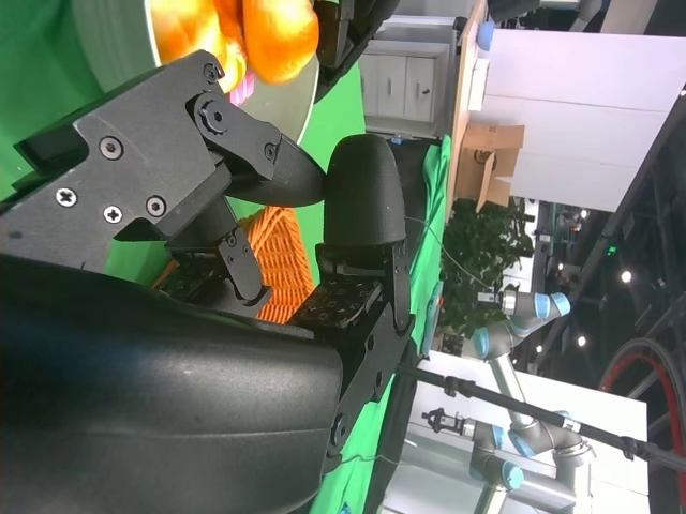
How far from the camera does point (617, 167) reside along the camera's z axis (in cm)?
244.5

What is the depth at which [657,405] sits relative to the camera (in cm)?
407.3

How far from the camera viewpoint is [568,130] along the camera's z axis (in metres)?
2.359

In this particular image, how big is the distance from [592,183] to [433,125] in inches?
41.37

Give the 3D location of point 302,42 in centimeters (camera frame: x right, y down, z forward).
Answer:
(-3.3, -15.7, 30.5)

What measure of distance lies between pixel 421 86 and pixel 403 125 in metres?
0.304

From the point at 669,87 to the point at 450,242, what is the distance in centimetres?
257.7

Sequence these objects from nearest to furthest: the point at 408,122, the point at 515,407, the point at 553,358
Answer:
the point at 515,407 < the point at 408,122 < the point at 553,358

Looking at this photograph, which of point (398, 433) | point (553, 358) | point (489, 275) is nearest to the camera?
point (398, 433)

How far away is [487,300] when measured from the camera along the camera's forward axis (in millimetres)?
1263

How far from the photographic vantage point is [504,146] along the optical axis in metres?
2.346

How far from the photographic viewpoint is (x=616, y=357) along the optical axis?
15.339ft

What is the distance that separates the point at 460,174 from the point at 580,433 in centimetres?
189.8

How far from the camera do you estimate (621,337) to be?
466.5 centimetres

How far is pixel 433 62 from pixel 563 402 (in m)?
1.933

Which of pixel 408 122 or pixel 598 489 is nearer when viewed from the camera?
pixel 598 489

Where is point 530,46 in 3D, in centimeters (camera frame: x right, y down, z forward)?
(92.9, -107.4, 211.3)

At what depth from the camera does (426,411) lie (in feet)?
4.968

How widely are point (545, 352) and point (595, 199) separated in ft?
11.286

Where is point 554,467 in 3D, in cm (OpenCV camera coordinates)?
(77.4, 79.4, 154.9)

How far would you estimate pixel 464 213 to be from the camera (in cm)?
446.2

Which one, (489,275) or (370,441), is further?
(489,275)

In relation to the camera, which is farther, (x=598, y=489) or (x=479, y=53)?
(x=479, y=53)
